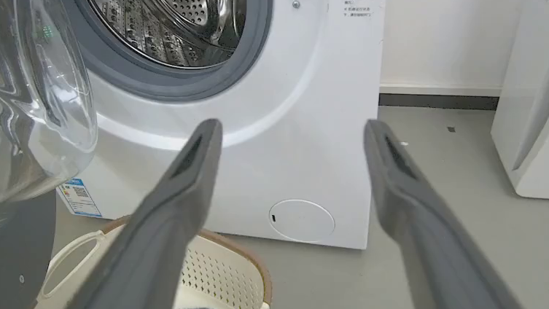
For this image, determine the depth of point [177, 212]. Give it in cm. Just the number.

8.2

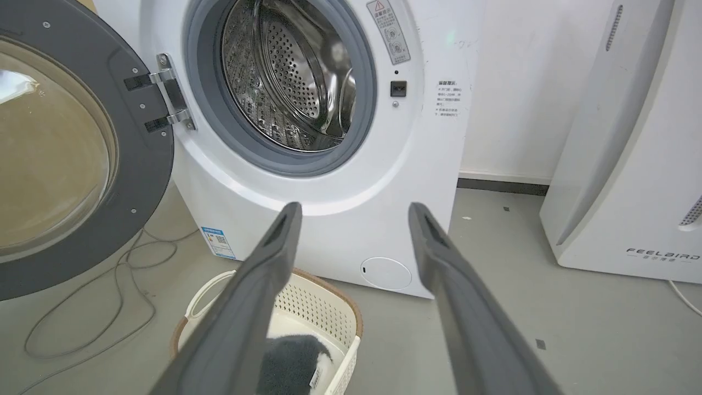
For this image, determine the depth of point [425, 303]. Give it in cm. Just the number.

62.4

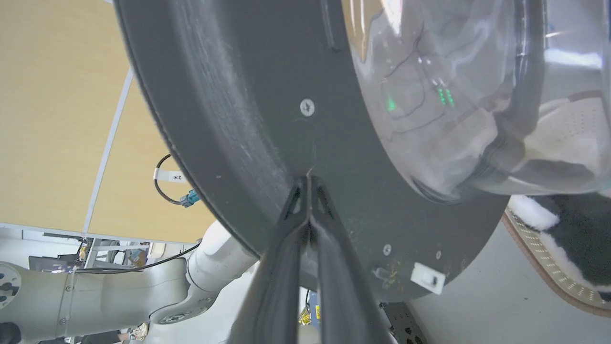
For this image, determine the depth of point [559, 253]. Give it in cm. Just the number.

34.2

